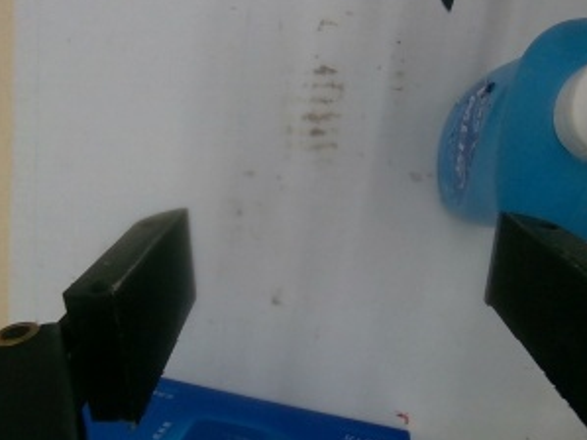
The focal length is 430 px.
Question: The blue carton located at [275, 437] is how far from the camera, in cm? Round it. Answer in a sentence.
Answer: The estimated depth of the blue carton located at [275, 437] from the camera is 30 cm.

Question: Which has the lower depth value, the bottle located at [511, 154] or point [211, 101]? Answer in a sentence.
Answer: Between the bottle located at [511, 154] and point [211, 101], the lens is nearest to the bottle located at [511, 154].

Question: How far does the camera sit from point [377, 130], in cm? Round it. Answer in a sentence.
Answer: In this image, the depth of point [377, 130] is roughly 31 cm.

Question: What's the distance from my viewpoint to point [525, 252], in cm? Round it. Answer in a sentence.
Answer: The z-distance from the camera to point [525, 252] is 9 cm.

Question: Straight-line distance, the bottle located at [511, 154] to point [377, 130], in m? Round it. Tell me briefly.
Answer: Straight-line distance, the bottle located at [511, 154] to point [377, 130]: 0.17 m.

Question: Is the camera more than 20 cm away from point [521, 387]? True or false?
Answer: True.

